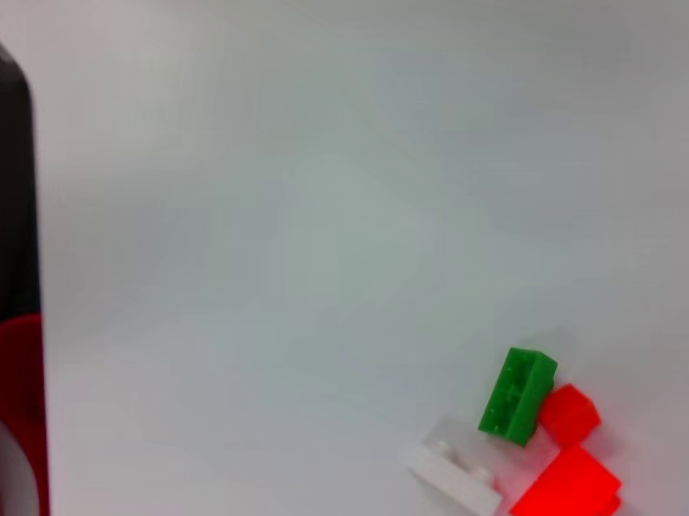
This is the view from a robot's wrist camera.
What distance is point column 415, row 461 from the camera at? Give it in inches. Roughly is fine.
10 in
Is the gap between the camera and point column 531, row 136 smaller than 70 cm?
yep
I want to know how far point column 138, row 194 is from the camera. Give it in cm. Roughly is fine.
30 cm
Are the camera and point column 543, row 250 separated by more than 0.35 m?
nope
